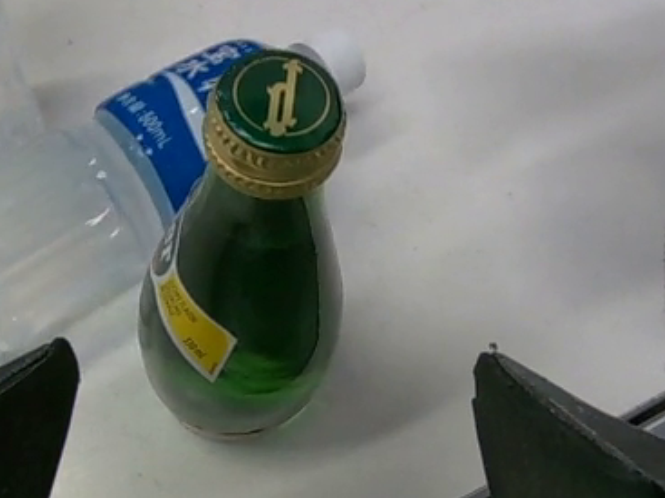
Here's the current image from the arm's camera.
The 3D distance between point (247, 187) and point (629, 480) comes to 8.9 centimetres.
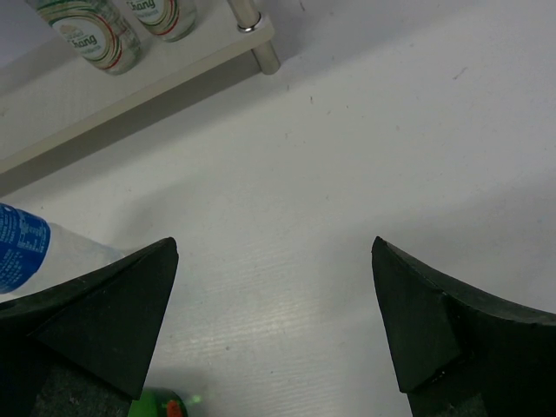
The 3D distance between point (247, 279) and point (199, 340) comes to 6.9 centimetres.
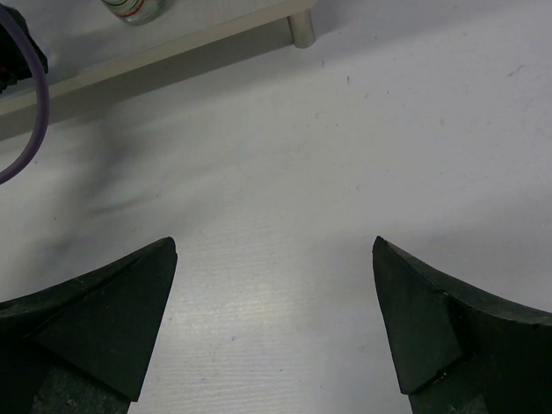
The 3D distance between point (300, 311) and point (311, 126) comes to 17.3 centimetres.
